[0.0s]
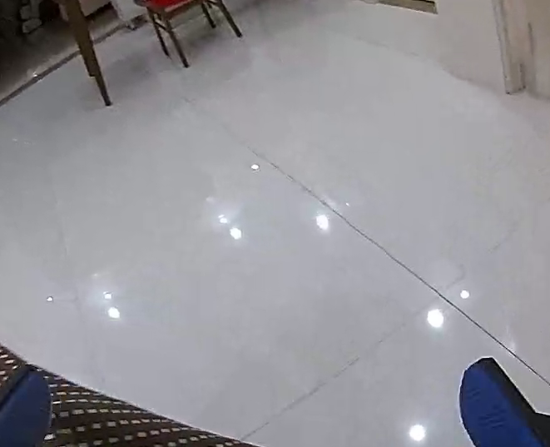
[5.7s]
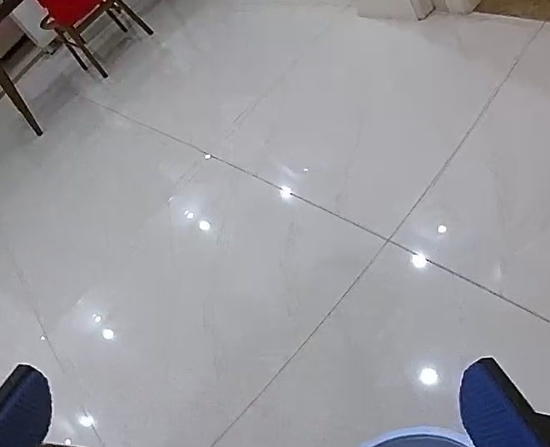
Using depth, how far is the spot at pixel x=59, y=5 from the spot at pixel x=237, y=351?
2.18 m
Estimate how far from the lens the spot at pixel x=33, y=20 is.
3.64 m
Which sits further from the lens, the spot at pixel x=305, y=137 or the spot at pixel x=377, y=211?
the spot at pixel x=305, y=137
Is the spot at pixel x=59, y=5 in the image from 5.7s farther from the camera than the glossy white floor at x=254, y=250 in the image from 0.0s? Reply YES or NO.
YES
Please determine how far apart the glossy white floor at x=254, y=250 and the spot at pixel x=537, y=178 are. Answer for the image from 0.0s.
0.82 m
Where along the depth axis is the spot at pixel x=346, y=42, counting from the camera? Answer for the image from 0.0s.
2.31 m
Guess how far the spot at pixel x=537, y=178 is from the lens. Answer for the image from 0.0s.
1.27 m
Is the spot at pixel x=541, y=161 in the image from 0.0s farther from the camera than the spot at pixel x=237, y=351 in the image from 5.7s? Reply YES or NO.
YES
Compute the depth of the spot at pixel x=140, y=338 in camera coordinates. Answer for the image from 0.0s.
1.35 m
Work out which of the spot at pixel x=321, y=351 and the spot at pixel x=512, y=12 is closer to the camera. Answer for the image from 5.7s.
the spot at pixel x=321, y=351
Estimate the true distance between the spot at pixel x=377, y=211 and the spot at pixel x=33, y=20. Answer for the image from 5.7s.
3.70 m
